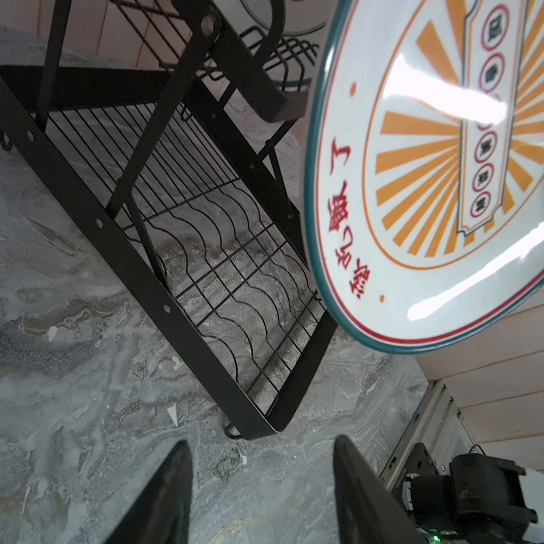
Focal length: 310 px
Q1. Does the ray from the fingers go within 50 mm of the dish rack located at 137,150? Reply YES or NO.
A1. NO

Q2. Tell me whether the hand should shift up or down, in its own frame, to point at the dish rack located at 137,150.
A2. up

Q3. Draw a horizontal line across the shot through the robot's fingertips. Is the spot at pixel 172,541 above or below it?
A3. below

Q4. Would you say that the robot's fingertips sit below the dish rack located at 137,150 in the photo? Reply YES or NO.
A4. YES

